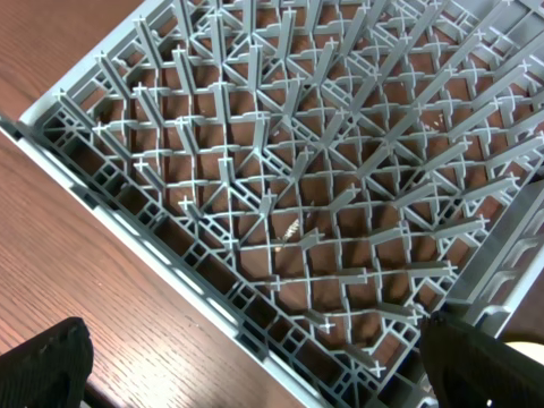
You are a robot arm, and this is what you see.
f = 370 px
Depth of the point at (186,61) from the viewer?
A: 12 cm
B: 73 cm
C: 22 cm
D: 40 cm
D
What distance separates the point at (239,60) from the camera?
A: 24 cm
B: 14 cm
C: 44 cm
D: 8 cm
C
Please determine how far apart the point at (289,40) and the point at (239,60) are.
A: 6 cm
B: 4 cm
C: 3 cm
D: 9 cm
A
How far is it from the point at (421,125) over to the point at (186,61)?
A: 60 cm
B: 131 cm
C: 28 cm
D: 13 cm
C
Quick one: depth of the point at (421,125)?
A: 77 cm
B: 44 cm
B
